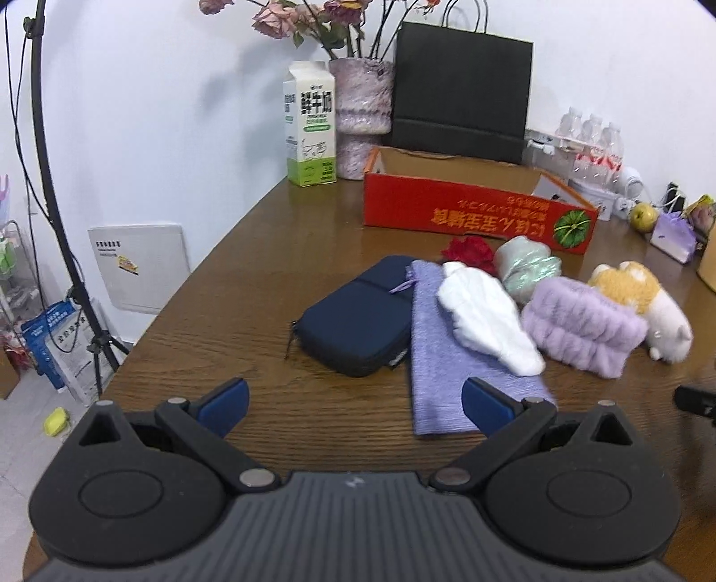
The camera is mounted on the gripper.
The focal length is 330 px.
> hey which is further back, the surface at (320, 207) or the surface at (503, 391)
The surface at (320, 207)
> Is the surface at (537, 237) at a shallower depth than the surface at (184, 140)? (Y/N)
Y
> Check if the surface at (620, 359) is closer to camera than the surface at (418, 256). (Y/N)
Y
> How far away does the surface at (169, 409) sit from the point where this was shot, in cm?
Approx. 8.4 cm
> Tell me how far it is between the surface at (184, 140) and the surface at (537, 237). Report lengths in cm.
Approx. 80.0 cm
